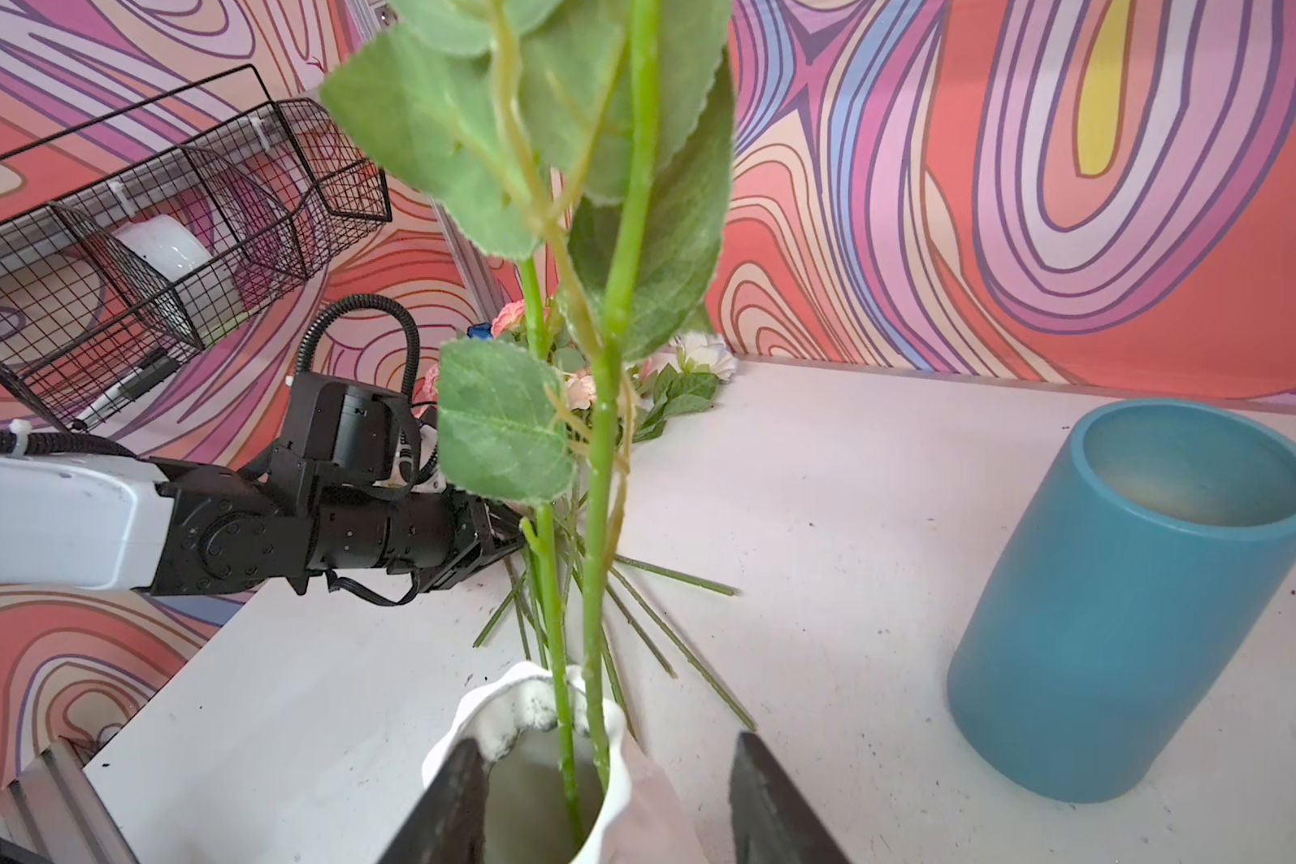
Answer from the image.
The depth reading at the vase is 159 millimeters.
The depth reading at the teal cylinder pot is 218 millimeters.
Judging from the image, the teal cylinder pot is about 220 millimeters long.
